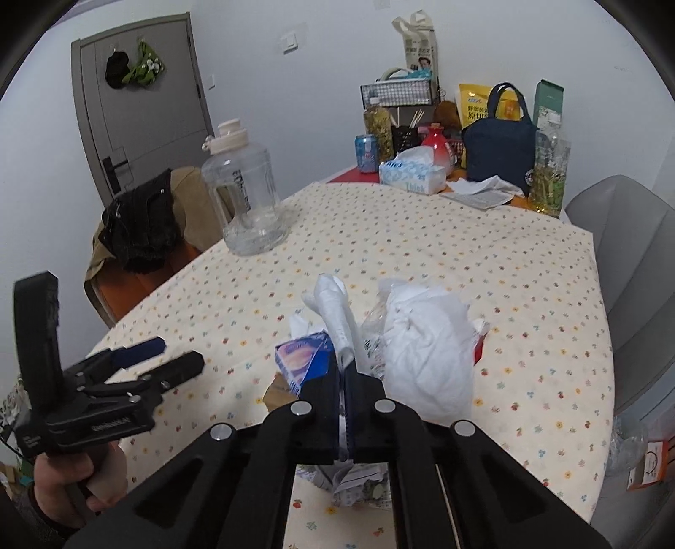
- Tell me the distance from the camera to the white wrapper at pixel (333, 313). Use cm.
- Maybe 12.9 cm.
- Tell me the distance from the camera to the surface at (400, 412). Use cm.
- Maybe 7.5 cm.
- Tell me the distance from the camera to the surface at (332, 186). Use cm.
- Maybe 63.8 cm.
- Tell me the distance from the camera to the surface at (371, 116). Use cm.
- Maybe 66.7 cm.
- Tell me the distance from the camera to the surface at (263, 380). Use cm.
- Maybe 23.8 cm.
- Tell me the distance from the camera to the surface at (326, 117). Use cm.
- Maybe 98.7 cm.
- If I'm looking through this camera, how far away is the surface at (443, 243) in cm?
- The camera is 37.1 cm from the surface at (443, 243).
